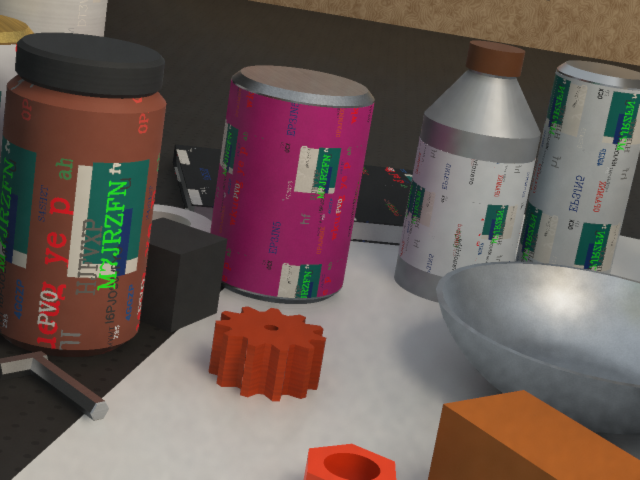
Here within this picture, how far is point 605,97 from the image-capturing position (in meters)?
0.67

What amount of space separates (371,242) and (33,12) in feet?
0.82

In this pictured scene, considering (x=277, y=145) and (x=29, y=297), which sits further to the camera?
(x=277, y=145)

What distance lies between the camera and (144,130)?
535 millimetres

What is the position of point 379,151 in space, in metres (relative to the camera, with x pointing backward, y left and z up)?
(-1.023, -0.047, 0.070)

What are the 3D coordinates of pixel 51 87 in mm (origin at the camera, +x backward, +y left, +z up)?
(-520, 109, 62)

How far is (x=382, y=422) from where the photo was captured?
542mm

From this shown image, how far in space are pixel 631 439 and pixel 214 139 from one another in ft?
1.61

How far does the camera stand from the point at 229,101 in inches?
25.68

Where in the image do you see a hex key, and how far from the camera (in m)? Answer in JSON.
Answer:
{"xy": [54, 382], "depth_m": 0.518}

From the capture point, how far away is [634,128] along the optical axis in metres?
0.68

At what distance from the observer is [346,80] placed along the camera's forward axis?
0.68 metres

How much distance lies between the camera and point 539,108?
1.32 meters

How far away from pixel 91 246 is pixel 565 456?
0.709 feet

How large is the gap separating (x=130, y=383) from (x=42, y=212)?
0.263 ft

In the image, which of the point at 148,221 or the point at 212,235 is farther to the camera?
the point at 212,235

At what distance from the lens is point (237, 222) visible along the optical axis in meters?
0.65

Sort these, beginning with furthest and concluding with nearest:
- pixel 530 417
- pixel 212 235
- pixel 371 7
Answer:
pixel 371 7 > pixel 212 235 > pixel 530 417

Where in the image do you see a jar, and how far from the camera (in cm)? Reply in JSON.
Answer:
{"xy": [77, 191], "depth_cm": 52.8}
